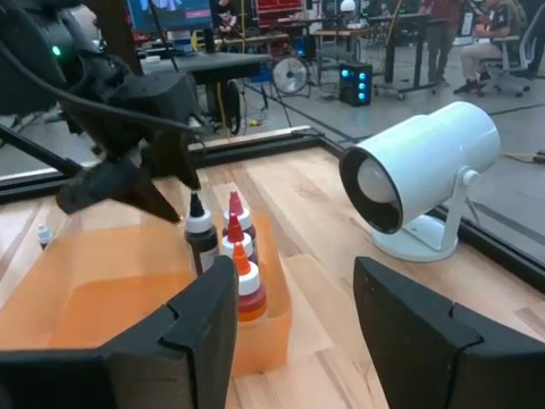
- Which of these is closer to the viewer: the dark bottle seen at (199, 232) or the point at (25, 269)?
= dark bottle seen at (199, 232)
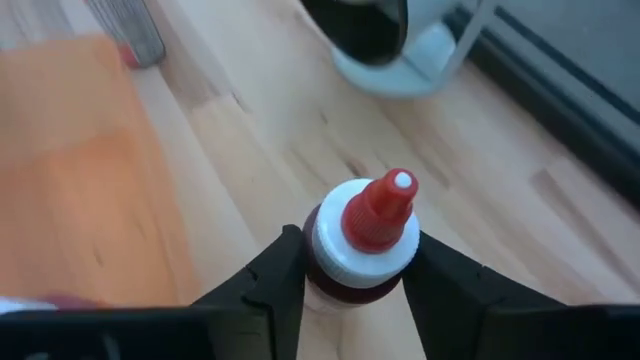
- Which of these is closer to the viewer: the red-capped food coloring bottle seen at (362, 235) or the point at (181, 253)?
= red-capped food coloring bottle seen at (362, 235)
